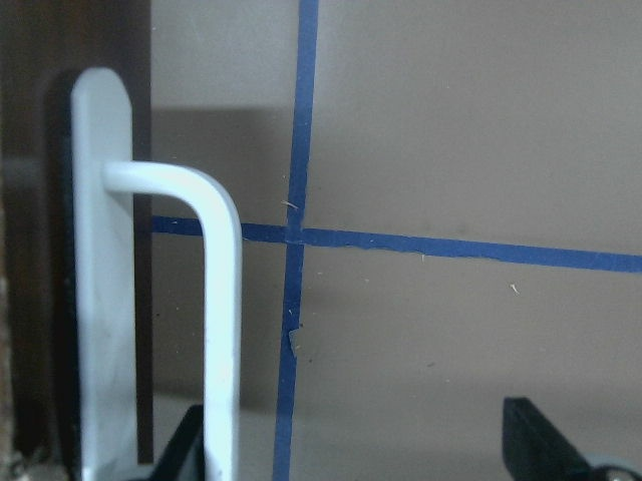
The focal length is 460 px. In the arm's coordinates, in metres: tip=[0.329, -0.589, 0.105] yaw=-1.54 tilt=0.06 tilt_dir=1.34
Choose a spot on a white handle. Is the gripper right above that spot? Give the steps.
White handle: at (223, 301)
Where the gripper would land: (356, 329)
Error right in the image: about -0.039 m
Error up in the image: about 0.044 m
Image right, in the arm's axes = (cos(yaw), sin(yaw)) = (cos(-1.54), sin(-1.54)) = (0.031, -1.000)
Image up, in the arm's axes = (-sin(yaw), cos(yaw)) = (1.000, 0.031)
Move = error right * image right + error up * image up = -0.039 * (0.031, -1.000) + 0.044 * (1.000, 0.031) = (0.043, 0.040) m
New position = tip + move = (0.329, -0.589) + (0.043, 0.040) = (0.372, -0.549) m
Length of the move = sqrt(0.043^2 + 0.040^2) = 0.059 m
Lined up (within 0.02 m)? 0.059 >= 0.02, so no
